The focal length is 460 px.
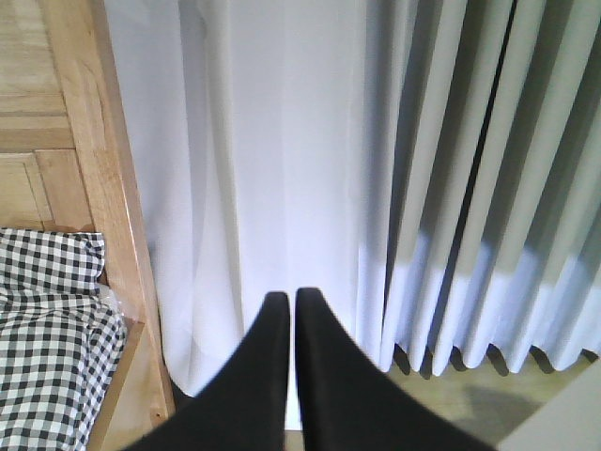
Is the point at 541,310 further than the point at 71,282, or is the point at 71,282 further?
the point at 541,310

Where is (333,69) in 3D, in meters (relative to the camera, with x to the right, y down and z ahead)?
(0.070, -0.228, 0.777)

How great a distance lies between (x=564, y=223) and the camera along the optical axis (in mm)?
1034

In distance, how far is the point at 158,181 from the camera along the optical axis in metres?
0.87

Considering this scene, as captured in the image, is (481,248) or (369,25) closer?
(369,25)

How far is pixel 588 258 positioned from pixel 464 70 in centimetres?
58.4

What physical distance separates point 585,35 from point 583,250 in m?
0.54

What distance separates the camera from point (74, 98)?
667 mm

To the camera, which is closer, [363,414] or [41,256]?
[363,414]

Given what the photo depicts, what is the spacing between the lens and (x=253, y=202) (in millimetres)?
829

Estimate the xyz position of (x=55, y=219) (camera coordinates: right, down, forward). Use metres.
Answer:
(-0.390, 0.022, 0.774)

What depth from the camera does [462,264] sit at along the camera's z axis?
106.5 cm

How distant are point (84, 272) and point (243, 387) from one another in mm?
772

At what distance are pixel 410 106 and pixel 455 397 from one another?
77.7 cm

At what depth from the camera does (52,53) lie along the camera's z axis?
0.64m

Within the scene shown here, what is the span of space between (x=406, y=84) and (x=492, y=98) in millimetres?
167

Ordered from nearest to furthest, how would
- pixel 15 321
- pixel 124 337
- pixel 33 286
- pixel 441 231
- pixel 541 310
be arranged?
pixel 15 321, pixel 33 286, pixel 124 337, pixel 441 231, pixel 541 310

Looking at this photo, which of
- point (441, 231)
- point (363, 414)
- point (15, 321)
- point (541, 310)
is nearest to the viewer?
point (363, 414)

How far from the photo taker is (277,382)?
0.08 metres

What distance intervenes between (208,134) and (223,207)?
0.13m

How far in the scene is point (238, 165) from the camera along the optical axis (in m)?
0.79

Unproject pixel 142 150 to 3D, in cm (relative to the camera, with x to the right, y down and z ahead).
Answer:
(-26.9, -9.9, 84.1)

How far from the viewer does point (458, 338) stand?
1263mm
